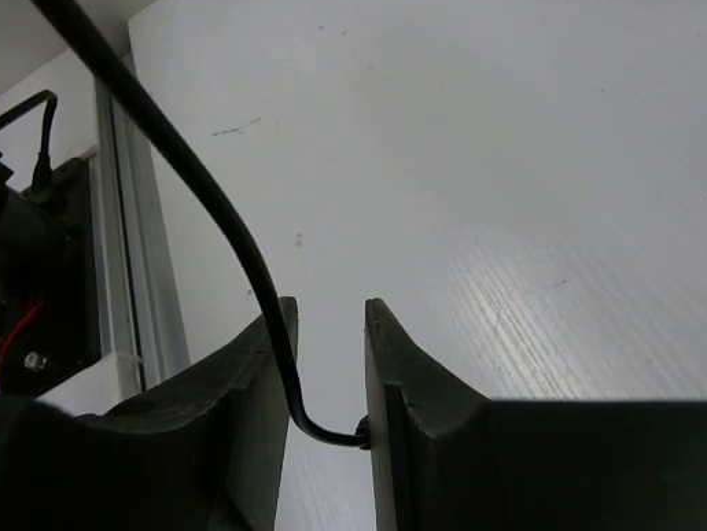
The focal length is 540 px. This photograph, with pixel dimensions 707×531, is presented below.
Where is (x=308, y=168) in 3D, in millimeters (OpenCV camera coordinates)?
(-28, -60, 332)

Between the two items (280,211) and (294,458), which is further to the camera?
(280,211)

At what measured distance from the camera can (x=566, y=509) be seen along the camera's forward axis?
30 mm

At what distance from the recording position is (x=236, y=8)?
46.3cm

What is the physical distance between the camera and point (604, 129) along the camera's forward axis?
0.857 feet

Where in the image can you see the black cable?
[172, 147]

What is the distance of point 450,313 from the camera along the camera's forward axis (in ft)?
0.813

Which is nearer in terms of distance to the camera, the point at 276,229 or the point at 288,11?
the point at 276,229

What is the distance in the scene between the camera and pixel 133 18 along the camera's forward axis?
0.539 meters

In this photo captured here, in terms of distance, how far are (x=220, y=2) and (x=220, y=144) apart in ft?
0.616

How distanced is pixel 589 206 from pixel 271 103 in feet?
0.755

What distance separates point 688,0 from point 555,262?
16.9 centimetres

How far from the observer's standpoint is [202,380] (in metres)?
0.089

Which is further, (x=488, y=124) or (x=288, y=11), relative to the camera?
(x=288, y=11)

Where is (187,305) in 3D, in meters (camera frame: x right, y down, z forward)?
(-0.098, 0.023, 0.316)

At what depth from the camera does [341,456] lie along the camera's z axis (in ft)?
0.777

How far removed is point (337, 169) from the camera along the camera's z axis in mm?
321

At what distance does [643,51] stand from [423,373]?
26.2 centimetres
